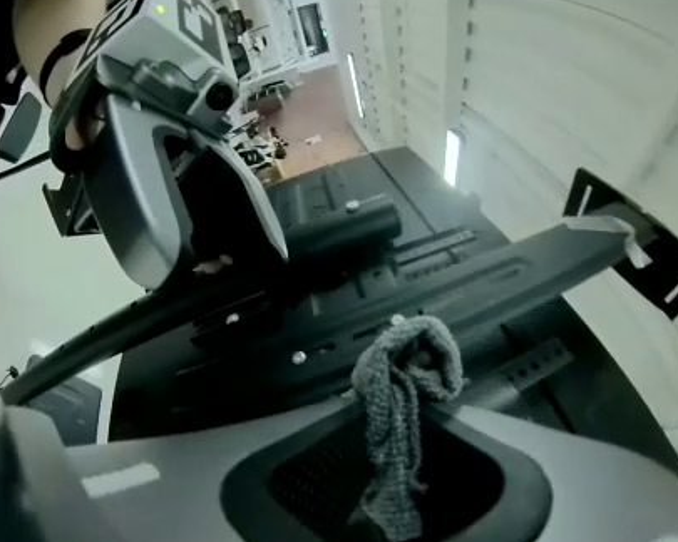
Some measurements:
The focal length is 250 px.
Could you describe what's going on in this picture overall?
A tilted, wide-angle view shows an indoor space with pale walls and a reddish-brown floor in the background. A crumpled grey cloth is at the grey gripper along the bottom edge, with dark metal and tube-like parts behind it. Another grey gripper-like device reaches in from the upper left.
From where this photo was taken, how far away is the point at [472, 311]? In centimetres, please. Format: JSON
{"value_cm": 18.8}
What distance is the point at [546, 109] from the camera at? In centimetres, please. Format: JSON
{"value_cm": 110.7}
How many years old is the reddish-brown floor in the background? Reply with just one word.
Unknown
Compare the point at [193, 345] with the grey cloth at [404, 378]: which one is closer to the camera? Format: JSON
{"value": "grey cloth at [404, 378]"}
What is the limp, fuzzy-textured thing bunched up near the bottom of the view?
A grey cloth
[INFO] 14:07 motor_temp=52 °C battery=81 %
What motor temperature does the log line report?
The log line reports a motor temperature of 52 °C.
